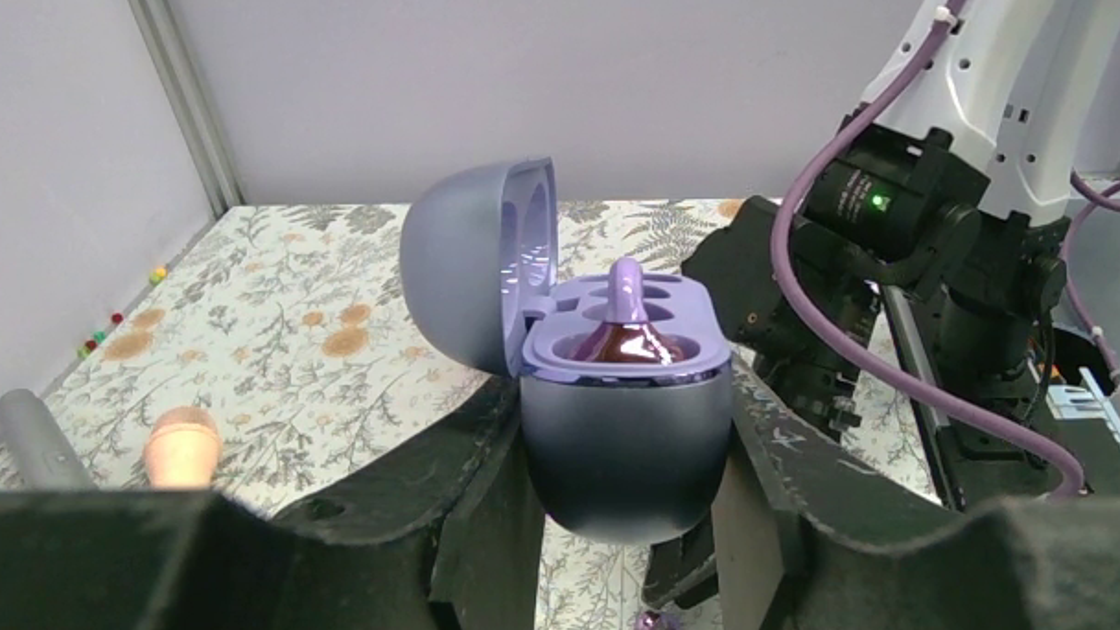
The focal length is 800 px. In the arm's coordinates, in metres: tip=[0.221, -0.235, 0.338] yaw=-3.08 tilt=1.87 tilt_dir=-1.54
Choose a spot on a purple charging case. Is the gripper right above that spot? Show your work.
Purple charging case: pixel (627, 424)
Spot straight below the gripper: (627, 365)
Gap right in the image ≈ 0.003 m
Gap up in the image ≈ -0.037 m
Image right, in the arm's axes = (cos(yaw), sin(yaw)) = (cos(-3.08), sin(-3.08)) = (-0.998, -0.062)
Image up, in the arm's axes = (-sin(yaw), cos(yaw)) = (0.062, -0.998)
Move = gap right * image right + gap up * image up = 0.003 * (-0.998, -0.062) + (-0.037) * (0.062, -0.998) = (-0.005, 0.037) m
Goal = tip + move = (0.221, -0.235) + (-0.005, 0.037) = (0.216, -0.198) m
Distance to move = sqrt((-0.005)^2 + 0.037^2) = 0.037 m
Lined up (within 0.02 m)? 0.037 >= 0.02, so no
